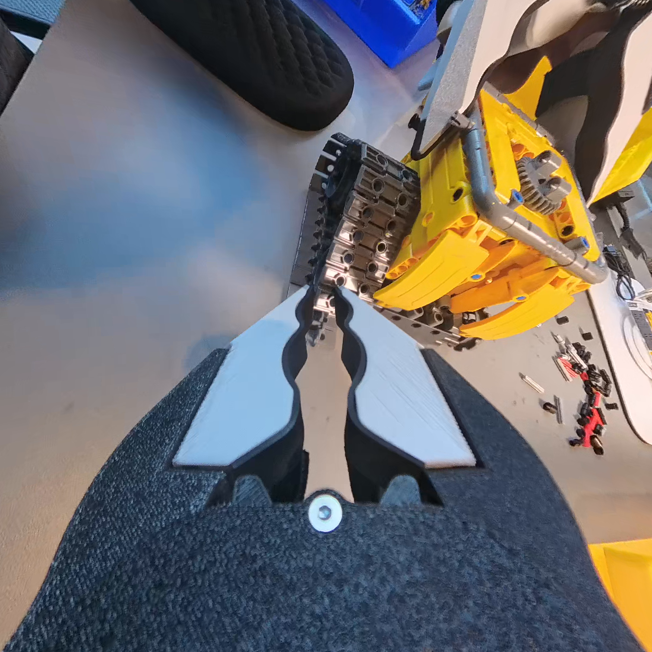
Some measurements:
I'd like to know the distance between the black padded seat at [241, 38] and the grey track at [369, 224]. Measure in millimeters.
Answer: 201 millimeters
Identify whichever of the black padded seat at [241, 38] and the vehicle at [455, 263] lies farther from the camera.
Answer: My answer is the black padded seat.
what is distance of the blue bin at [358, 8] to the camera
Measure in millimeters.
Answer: The depth is 301 millimeters.
